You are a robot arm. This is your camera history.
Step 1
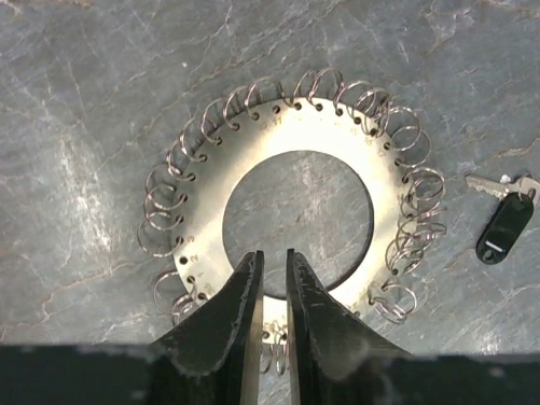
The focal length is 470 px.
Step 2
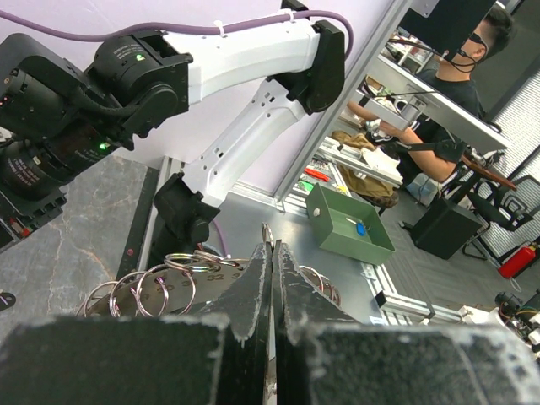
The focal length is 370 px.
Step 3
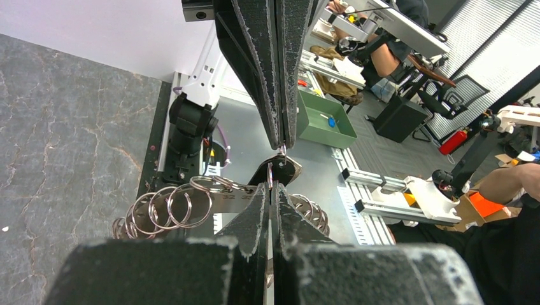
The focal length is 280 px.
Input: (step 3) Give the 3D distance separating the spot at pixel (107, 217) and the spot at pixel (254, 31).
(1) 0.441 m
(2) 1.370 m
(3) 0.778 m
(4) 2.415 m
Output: 1
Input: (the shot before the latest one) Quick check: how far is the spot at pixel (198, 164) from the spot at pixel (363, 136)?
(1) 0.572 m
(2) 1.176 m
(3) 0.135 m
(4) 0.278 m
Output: 2
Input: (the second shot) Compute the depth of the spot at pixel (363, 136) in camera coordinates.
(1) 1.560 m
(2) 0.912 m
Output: 1
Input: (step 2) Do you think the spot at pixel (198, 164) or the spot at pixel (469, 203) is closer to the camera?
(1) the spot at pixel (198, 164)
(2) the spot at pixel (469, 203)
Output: 1
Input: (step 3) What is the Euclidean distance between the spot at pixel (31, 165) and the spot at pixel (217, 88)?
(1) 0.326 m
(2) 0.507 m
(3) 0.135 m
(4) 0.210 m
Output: 1
